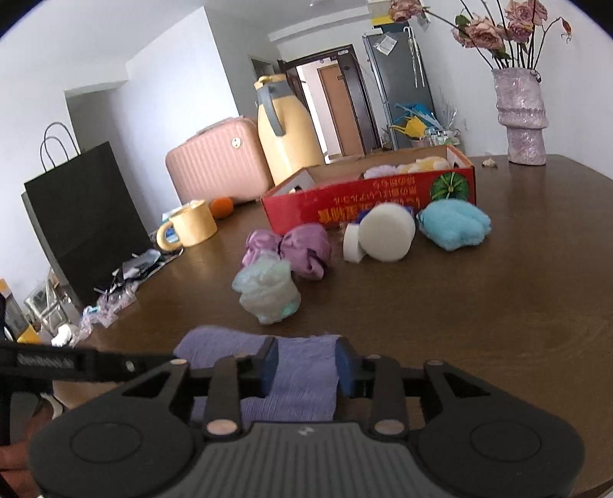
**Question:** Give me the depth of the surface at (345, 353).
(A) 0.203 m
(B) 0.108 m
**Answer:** B

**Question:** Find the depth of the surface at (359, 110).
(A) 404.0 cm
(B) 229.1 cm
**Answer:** A

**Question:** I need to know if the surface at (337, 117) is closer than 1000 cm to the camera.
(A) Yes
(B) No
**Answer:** A

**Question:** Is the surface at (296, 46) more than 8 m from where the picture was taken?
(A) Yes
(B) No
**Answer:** B

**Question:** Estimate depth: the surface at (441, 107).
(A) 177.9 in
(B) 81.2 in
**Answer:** B

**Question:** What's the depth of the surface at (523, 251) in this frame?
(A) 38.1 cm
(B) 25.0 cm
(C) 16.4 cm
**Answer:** B

